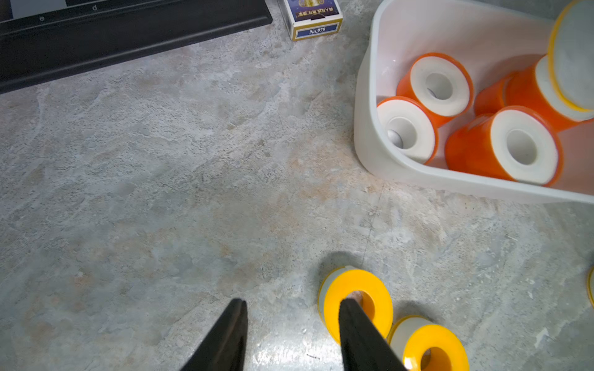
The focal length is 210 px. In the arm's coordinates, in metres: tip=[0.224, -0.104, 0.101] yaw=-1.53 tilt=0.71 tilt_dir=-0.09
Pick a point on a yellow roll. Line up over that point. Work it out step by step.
Yellow roll: at (347, 280)
Where the gripper would land: (281, 273)
Error right in the image ~ 0.055 m
Error up in the image ~ -0.003 m
Image right, in the arm's axes = (cos(yaw), sin(yaw)) = (cos(-1.53), sin(-1.53)) = (0.041, -0.999)
Image up, in the arm's axes = (-sin(yaw), cos(yaw)) = (0.999, 0.041)
Move = error right * image right + error up * image up = 0.055 * (0.041, -0.999) + (-0.003) * (0.999, 0.041) = (-0.001, -0.055) m
New position = tip + move = (0.224, -0.104) + (-0.001, -0.055) = (0.223, -0.159) m
Distance to move = sqrt((-0.001)**2 + (-0.055)**2) = 0.055 m
Lined up before the move (within 0.02 m)? 0.055 >= 0.02, so no
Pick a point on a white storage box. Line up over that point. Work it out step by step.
White storage box: at (496, 39)
Where the gripper would land: (281, 273)
Error right in the image ~ 0.217 m
Error up in the image ~ 0.216 m
Image right, in the arm's axes = (cos(yaw), sin(yaw)) = (cos(-1.53), sin(-1.53)) = (0.041, -0.999)
Image up, in the arm's axes = (-sin(yaw), cos(yaw)) = (0.999, 0.041)
Move = error right * image right + error up * image up = 0.217 * (0.041, -0.999) + 0.216 * (0.999, 0.041) = (0.225, -0.208) m
New position = tip + move = (0.224, -0.104) + (0.225, -0.208) = (0.449, -0.312) m
Distance to move = sqrt(0.225**2 + (-0.208)**2) = 0.306 m
Lined up before the move (within 0.02 m)? 0.306 >= 0.02, so no
